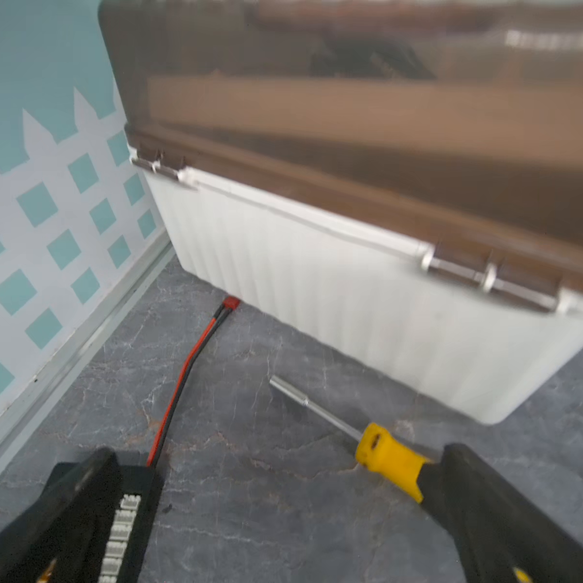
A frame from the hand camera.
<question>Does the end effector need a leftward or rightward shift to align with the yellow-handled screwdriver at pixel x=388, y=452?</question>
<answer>Right</answer>
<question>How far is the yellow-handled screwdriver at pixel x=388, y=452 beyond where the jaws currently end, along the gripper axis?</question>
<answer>2.8in</answer>
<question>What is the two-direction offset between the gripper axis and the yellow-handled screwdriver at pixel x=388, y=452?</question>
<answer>Right by 2.7in, then down by 3.5in</answer>
